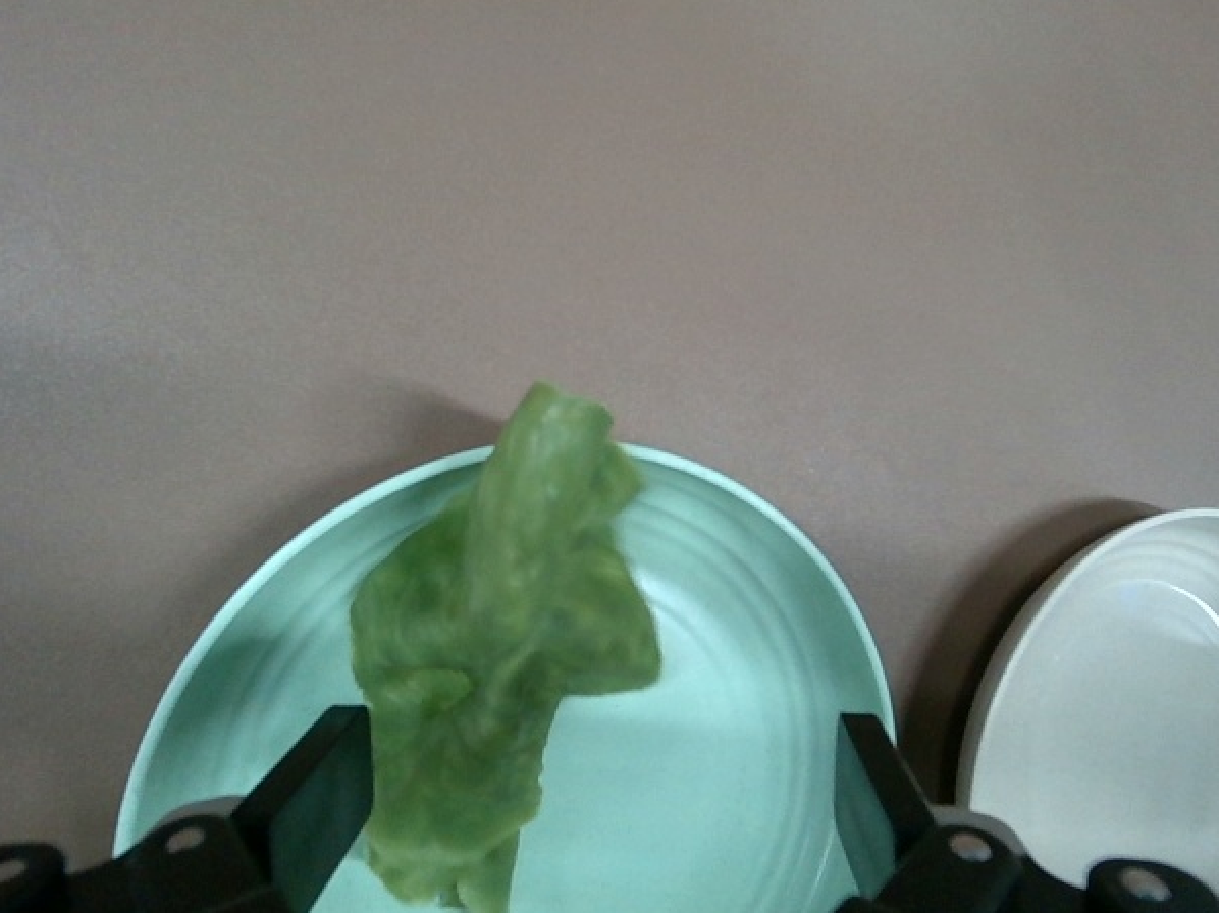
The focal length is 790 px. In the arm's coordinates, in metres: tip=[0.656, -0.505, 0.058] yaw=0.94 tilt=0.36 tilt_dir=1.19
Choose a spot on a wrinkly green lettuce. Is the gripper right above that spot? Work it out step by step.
Wrinkly green lettuce: pixel (496, 657)
Going straight down, the gripper lands at: (575, 713)
Error right in the picture ≈ -0.019 m
Error up in the picture ≈ 0.018 m
Picture right, in the arm's axes = (cos(yaw), sin(yaw)) = (cos(0.94), sin(0.94)) = (0.590, 0.808)
Picture up, in the arm's axes = (-sin(yaw), cos(yaw)) = (-0.808, 0.590)
Move = error right × picture right + error up × picture up = -0.019 × (0.590, 0.808) + 0.018 × (-0.808, 0.590) = (-0.026, -0.005) m
Target = tip + move = (0.656, -0.505) + (-0.026, -0.005) = (0.630, -0.510) m
Distance to move = √((-0.026)² + (-0.005)²) = 0.026 m
Lined up (within 0.02 m)? 0.026 ≥ 0.02, so no
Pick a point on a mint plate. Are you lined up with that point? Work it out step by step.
Mint plate: pixel (751, 767)
Going straight down, the gripper lands at: (575, 713)
Error right in the picture ≈ 0.061 m
Error up in the picture ≈ -0.034 m
Picture right, in the arm's axes = (cos(yaw), sin(yaw)) = (cos(0.94), sin(0.94)) = (0.590, 0.808)
Picture up, in the arm's axes = (-sin(yaw), cos(yaw)) = (-0.808, 0.590)
Move = error right × picture right + error up × picture up = 0.061 × (0.590, 0.808) + (-0.034) × (-0.808, 0.590) = (0.063, 0.029) m
Target = tip + move = (0.656, -0.505) + (0.063, 0.029) = (0.719, -0.476) m
Distance to move = √(0.063² + 0.029²) = 0.069 m
Lined up (within 0.02 m)? 0.069 ≥ 0.02, so no
